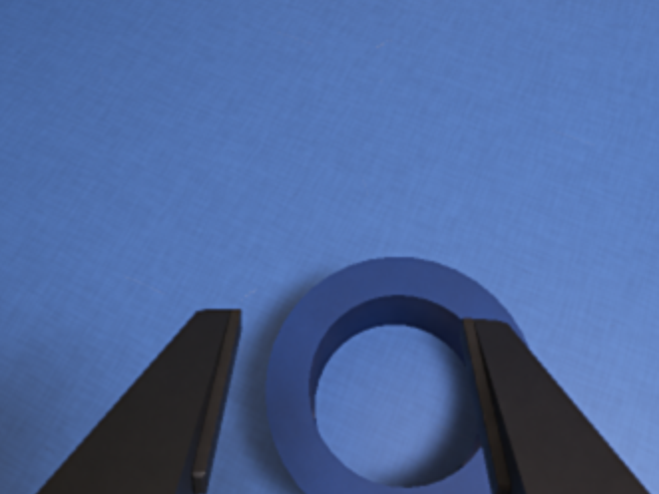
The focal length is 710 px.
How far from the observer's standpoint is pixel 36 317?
36.5 centimetres

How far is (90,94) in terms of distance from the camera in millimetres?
414

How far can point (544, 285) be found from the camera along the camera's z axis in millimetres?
361

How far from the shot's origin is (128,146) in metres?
0.400

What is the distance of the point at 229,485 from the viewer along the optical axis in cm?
33.3

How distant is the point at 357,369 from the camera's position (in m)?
0.349

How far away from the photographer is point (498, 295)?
0.360 meters

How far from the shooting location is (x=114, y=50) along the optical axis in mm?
426

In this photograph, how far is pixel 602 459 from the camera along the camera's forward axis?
10.3 cm
